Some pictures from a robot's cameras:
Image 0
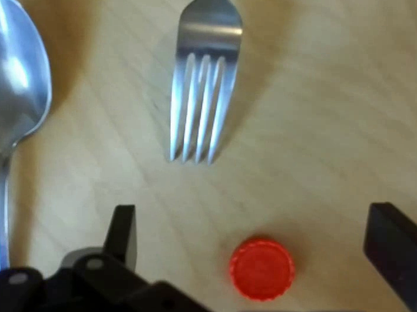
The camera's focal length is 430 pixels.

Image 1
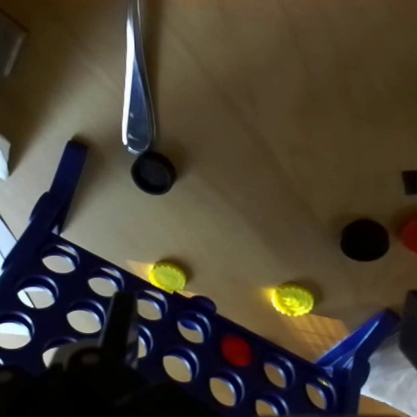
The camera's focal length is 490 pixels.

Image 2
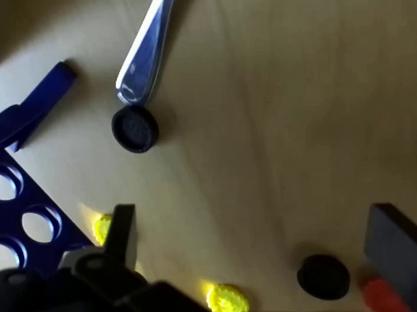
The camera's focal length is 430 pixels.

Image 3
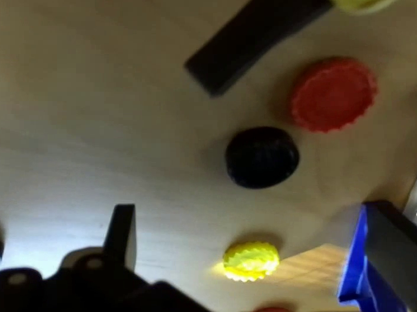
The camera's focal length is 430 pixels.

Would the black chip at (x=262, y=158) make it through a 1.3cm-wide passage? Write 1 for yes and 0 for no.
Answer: 0
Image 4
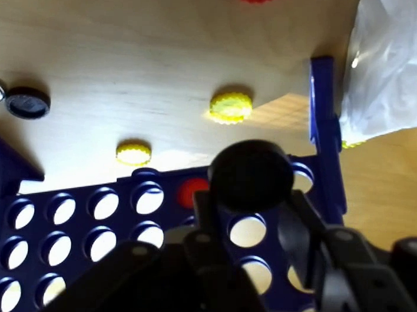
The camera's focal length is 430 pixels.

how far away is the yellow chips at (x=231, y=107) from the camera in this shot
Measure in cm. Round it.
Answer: 32
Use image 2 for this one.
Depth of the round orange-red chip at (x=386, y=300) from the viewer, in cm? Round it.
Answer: 25
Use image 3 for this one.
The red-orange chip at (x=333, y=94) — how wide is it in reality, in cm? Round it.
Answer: 3
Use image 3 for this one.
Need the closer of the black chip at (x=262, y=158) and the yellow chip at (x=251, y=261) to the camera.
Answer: black chip
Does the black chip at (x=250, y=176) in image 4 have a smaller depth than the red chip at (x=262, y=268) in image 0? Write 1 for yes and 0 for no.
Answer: 1
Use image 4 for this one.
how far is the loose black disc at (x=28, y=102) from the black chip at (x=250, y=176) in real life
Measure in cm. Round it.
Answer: 20
